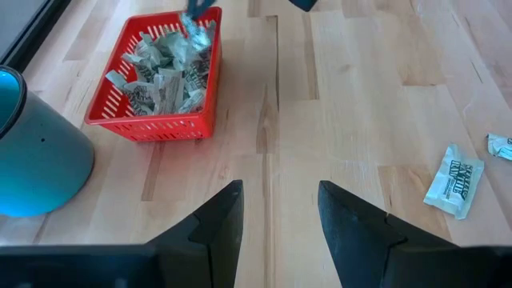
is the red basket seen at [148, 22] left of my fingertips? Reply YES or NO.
YES
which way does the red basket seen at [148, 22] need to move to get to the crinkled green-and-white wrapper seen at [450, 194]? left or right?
right
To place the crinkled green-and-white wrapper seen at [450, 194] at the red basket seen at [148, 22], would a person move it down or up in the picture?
up
